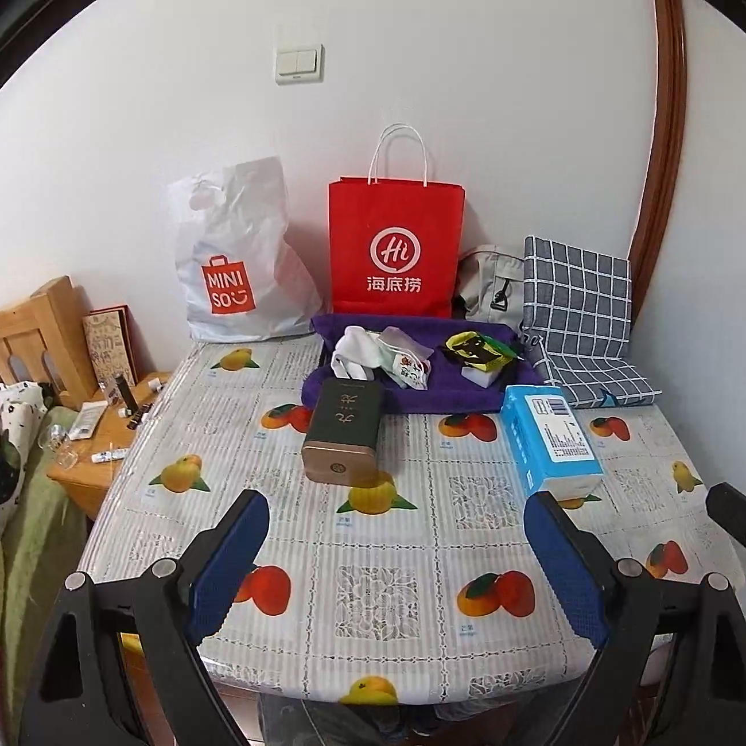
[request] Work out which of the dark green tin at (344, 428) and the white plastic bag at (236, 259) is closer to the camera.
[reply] The dark green tin
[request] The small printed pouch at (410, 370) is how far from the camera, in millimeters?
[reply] Roughly 520 mm
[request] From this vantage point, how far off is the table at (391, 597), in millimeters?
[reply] Roughly 300 mm
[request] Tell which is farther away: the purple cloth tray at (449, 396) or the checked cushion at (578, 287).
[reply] The checked cushion
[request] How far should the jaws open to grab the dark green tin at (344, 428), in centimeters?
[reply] Roughly 7.7 cm
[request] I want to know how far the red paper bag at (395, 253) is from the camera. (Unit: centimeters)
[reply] Roughly 57.1 cm
